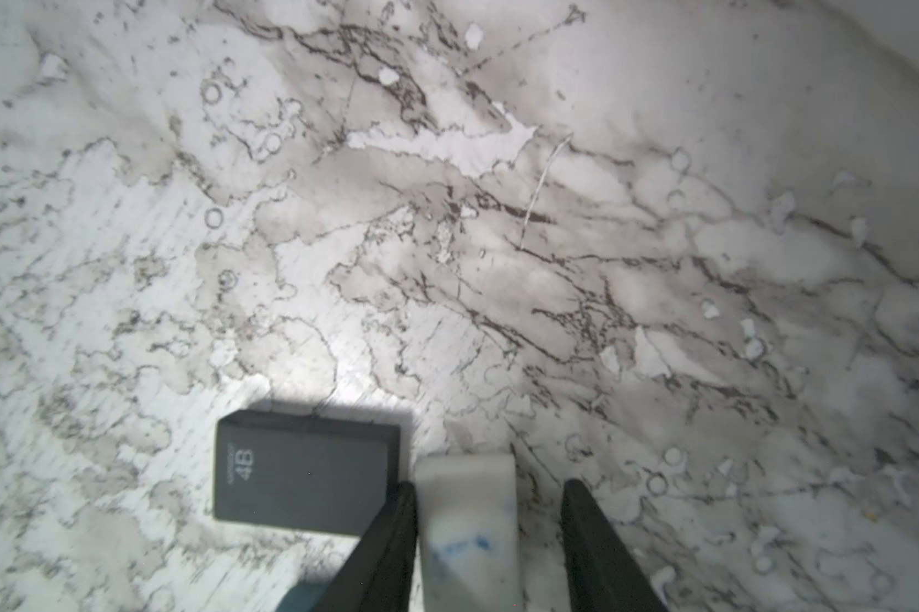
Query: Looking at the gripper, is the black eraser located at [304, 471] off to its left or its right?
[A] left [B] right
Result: [A]
